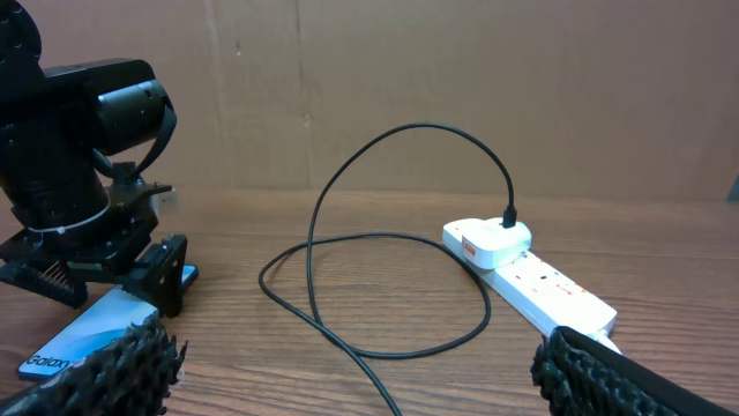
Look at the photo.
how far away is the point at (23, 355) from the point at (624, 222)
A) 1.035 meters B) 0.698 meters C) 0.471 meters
B) 0.698 meters
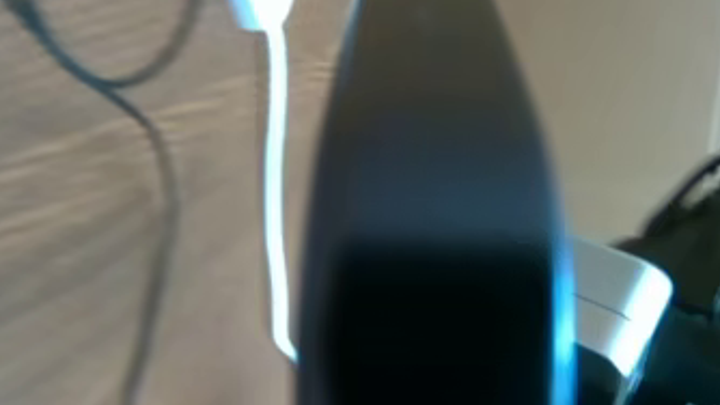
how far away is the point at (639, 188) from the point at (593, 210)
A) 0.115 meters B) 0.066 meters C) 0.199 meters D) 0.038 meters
B) 0.066 meters
